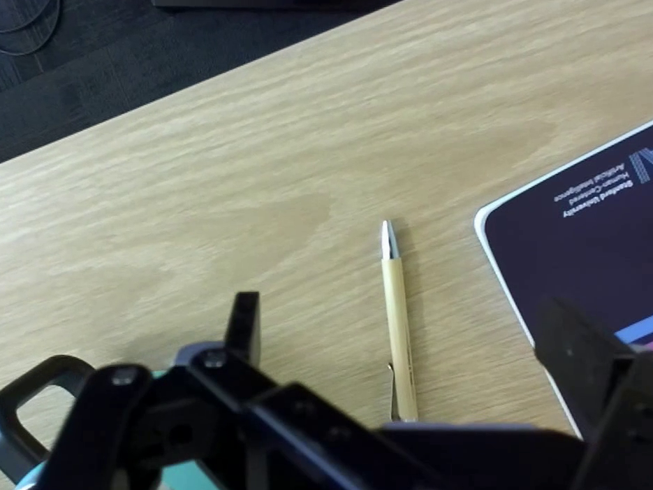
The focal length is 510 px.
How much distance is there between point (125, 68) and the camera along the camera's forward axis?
111.2 centimetres

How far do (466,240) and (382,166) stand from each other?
0.063 m

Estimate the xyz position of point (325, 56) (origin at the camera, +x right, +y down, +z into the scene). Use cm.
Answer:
(-0.1, -10.3, 28.0)

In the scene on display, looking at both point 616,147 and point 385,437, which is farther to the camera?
point 616,147

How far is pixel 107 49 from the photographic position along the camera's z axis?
110.7 cm

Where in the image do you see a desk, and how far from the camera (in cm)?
[138, 239], 29.5 cm

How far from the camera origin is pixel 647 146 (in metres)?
0.274

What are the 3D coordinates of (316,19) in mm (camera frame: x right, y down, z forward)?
(-21, -476, 1085)

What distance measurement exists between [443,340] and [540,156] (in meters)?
0.115

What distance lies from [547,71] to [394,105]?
0.082 m

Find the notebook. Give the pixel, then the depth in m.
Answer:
[621, 224], 0.280 m

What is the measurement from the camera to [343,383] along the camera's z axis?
305 millimetres

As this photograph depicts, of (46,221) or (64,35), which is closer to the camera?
(46,221)

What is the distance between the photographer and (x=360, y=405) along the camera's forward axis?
1.006 ft

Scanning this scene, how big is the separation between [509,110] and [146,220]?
212 millimetres

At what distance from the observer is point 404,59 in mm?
280

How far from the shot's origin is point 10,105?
1.128 meters

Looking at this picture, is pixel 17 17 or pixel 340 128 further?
pixel 17 17

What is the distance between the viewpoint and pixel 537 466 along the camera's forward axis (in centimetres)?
8.8

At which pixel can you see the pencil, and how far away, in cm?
(397, 323), 29.3 cm
